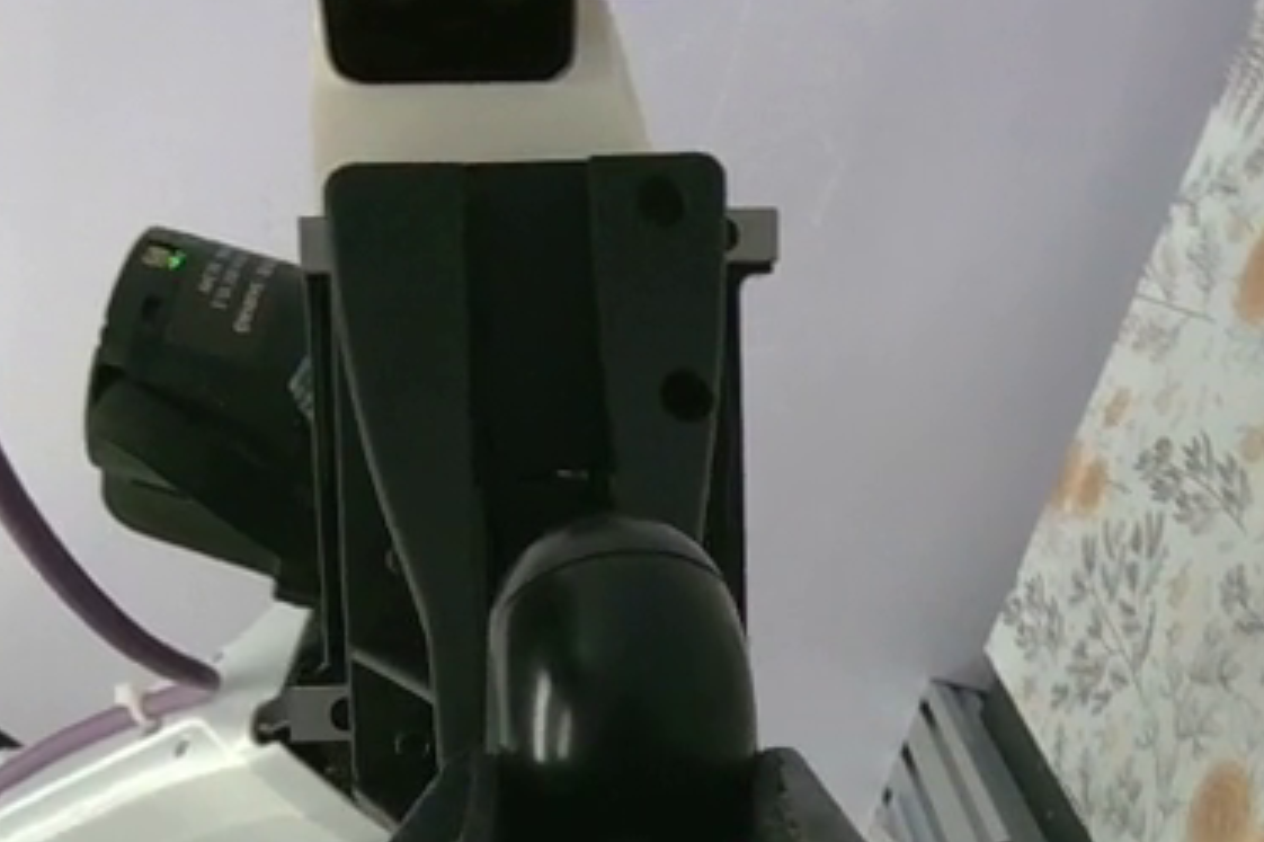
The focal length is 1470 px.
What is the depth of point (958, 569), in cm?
79.8
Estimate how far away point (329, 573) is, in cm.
24.5
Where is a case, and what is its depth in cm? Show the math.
Position in the image: (620, 701)
Edge pixels: (498, 767), (748, 767)
Apparent size = 748 - 498 = 250 px
Physical size: about 2.2 cm
Depth = focal length * physical size / apparent size = 1470 * 2.2 / 250 = 12.9 cm
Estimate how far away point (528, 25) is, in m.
0.240
